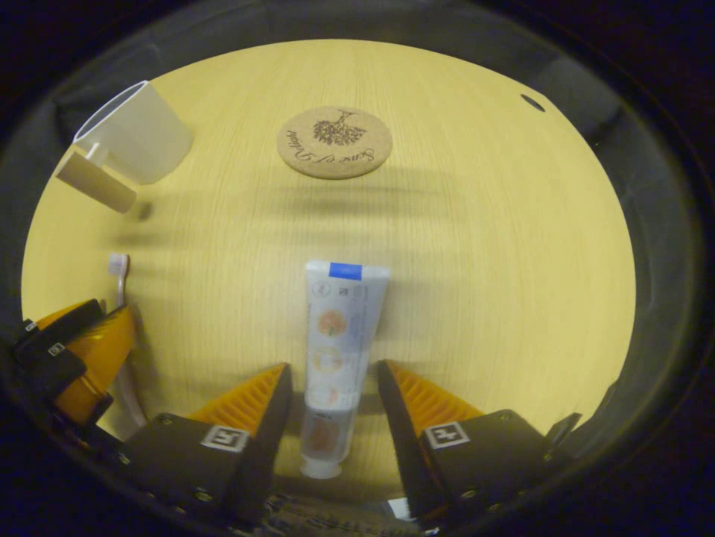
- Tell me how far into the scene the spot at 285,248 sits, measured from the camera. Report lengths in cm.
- 15.2 centimeters
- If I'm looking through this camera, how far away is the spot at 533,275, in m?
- 0.167 meters
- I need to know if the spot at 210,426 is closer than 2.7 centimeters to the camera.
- No
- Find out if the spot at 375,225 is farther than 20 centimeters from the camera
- No
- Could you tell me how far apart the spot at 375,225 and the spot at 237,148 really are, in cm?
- 14.3 centimeters
